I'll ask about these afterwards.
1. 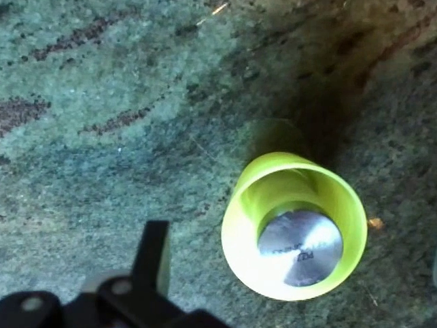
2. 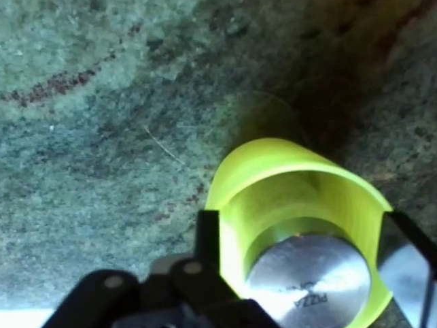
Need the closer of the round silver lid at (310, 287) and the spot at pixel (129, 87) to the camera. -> The round silver lid at (310, 287)
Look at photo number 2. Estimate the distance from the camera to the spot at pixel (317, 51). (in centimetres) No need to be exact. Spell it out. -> Twenty-four centimetres
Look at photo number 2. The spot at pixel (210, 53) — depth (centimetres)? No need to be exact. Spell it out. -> Twenty-four centimetres
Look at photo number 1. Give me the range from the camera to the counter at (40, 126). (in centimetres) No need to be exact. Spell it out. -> Thirty-three centimetres
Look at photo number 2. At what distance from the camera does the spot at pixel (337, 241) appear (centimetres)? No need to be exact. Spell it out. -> Seventeen centimetres
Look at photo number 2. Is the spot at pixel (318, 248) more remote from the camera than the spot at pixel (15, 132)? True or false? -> False
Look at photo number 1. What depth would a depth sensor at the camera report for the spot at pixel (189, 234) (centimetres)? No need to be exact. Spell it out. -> Thirty-five centimetres
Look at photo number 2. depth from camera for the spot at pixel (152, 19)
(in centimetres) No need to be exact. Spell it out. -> Twenty-three centimetres
